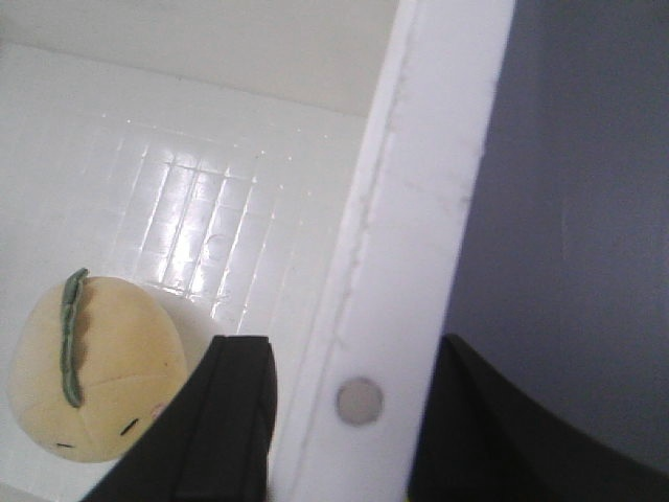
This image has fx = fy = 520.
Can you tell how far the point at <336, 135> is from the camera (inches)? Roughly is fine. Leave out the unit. 12
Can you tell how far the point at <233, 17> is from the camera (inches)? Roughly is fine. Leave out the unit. 9
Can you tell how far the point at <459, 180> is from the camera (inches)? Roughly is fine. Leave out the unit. 3
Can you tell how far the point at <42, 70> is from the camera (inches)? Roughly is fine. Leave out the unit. 13
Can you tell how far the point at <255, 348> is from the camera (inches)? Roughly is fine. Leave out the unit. 4
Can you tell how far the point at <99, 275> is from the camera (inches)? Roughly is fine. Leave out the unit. 12
